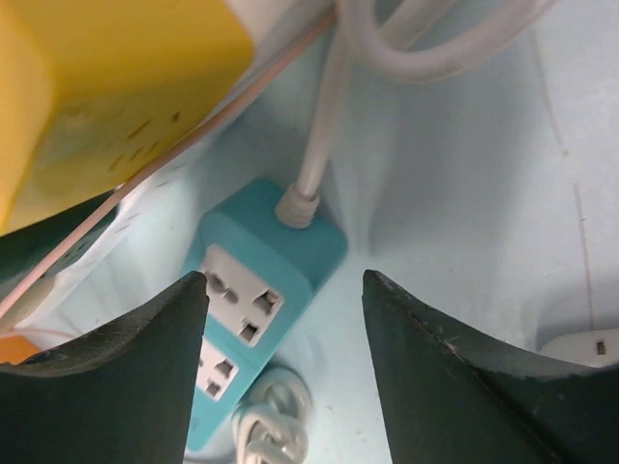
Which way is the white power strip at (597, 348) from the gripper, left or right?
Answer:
right
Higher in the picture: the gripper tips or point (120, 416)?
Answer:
the gripper tips
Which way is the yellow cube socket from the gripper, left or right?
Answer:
left
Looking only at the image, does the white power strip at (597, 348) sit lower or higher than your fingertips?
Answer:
lower
